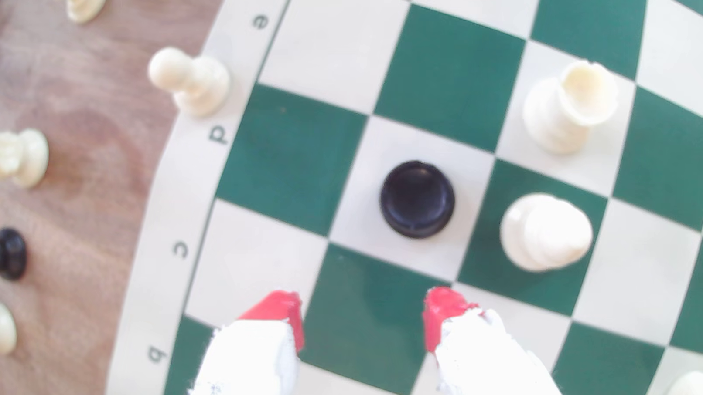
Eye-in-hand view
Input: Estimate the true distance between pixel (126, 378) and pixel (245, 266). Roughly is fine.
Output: Approximately 6 cm.
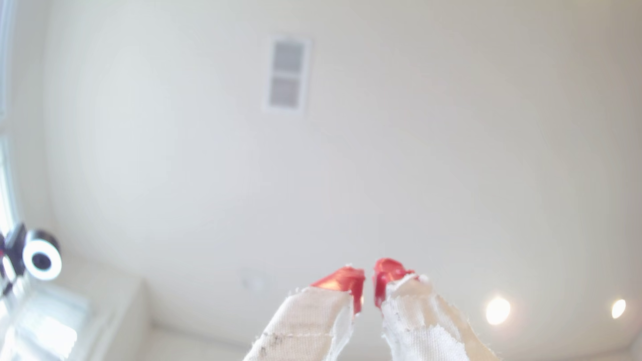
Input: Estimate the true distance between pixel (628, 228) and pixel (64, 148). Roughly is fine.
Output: Approximately 223 cm.
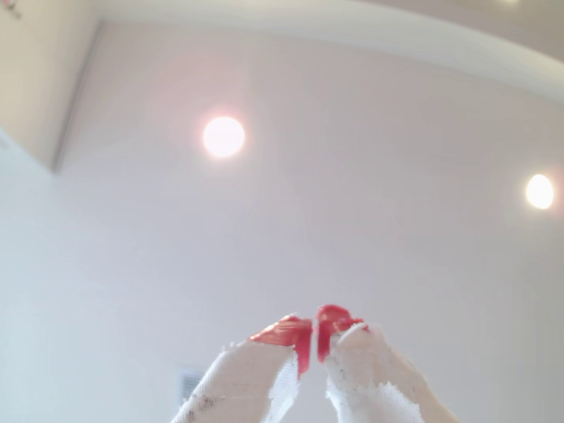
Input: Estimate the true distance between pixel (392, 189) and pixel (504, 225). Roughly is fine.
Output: Approximately 30 cm.
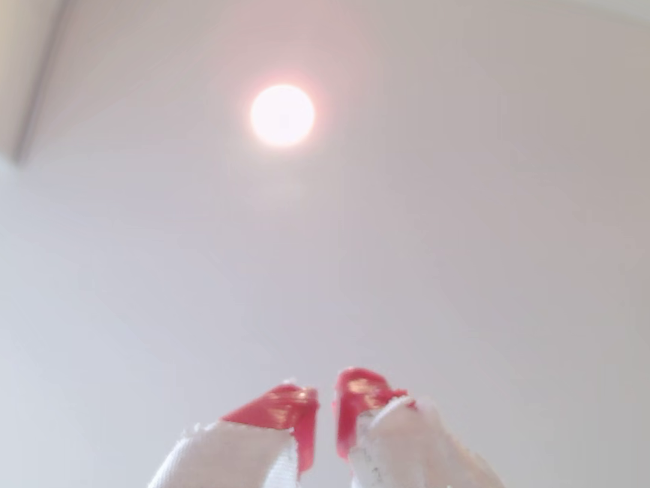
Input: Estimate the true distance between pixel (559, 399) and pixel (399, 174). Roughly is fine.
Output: Approximately 40 cm.
